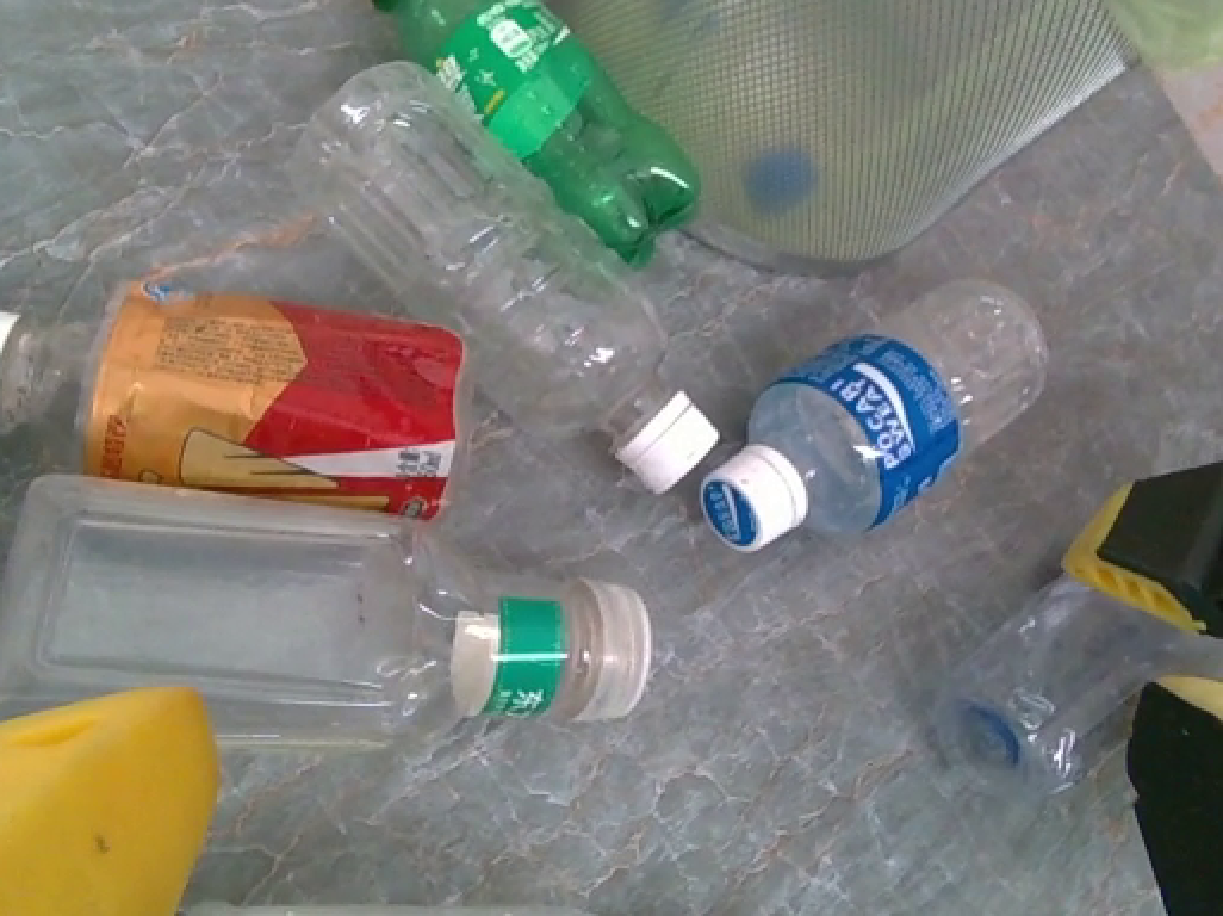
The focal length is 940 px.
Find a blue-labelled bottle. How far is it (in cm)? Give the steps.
Location: (859, 428)
Edge pixels: (821, 354), (925, 488)
Size in pixels = √((925 - 821)² + (488 - 354)²) = 170 px
Actual size ≈ 5.9 cm
Distance = focal length · actual size / size in pixels = 940 · 5.9 / 170 = 32.6 cm
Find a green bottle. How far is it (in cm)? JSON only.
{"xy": [482, 34], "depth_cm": 32.8}
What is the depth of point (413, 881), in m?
0.254
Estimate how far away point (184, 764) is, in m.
0.090
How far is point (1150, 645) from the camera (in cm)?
35.2
